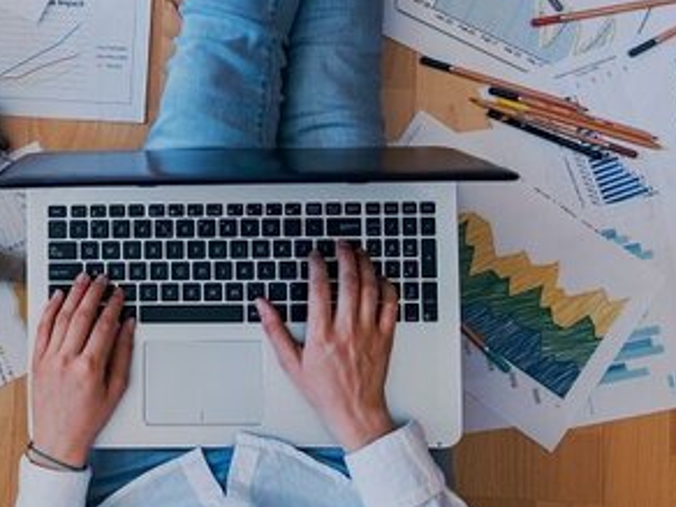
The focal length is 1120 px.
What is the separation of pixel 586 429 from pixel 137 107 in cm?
62

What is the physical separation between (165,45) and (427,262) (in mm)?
429

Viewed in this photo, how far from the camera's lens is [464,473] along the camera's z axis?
51.1 inches

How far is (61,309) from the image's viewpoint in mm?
1029

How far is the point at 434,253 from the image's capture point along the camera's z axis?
3.45 ft

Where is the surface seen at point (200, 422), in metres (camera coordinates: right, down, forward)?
(-0.13, 0.16, 1.06)

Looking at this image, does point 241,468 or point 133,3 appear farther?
point 133,3

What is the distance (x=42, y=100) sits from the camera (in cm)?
124

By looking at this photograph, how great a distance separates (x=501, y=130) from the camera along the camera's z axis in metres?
1.30

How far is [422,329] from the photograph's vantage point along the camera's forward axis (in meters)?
1.07

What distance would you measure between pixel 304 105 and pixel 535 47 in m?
0.29

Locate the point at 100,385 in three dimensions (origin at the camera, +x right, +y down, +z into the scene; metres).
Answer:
(-0.22, 0.12, 1.03)

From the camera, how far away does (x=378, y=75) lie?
1.25 m

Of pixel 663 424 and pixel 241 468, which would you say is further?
pixel 663 424

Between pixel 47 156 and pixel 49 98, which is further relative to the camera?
pixel 49 98

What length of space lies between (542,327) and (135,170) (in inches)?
20.9

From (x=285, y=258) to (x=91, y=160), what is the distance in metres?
0.20

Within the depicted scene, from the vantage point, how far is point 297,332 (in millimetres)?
1055

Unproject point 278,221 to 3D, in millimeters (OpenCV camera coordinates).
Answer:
(-56, -30, 1035)

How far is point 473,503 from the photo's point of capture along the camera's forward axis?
1.30m

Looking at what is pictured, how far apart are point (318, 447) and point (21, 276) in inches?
15.5
